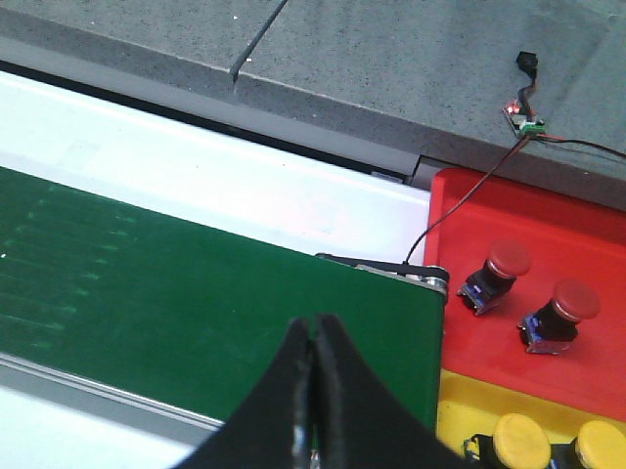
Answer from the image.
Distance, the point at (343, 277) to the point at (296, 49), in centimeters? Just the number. 30.3
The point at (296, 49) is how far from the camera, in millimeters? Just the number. 563
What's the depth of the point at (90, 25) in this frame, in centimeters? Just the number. 53.3
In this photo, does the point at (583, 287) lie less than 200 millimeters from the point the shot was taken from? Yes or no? No
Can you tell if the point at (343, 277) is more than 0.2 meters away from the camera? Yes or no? Yes
